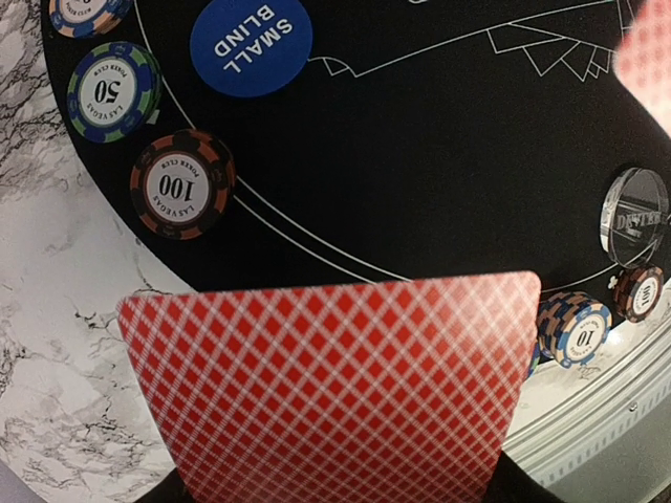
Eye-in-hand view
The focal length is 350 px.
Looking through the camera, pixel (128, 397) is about 0.17 m away.
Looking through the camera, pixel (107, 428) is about 0.18 m away.
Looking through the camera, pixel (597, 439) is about 0.24 m away.
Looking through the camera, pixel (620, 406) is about 0.23 m away.
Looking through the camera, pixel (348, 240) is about 0.15 m away.
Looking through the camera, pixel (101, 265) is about 0.15 m away.
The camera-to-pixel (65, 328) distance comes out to 0.15 m.
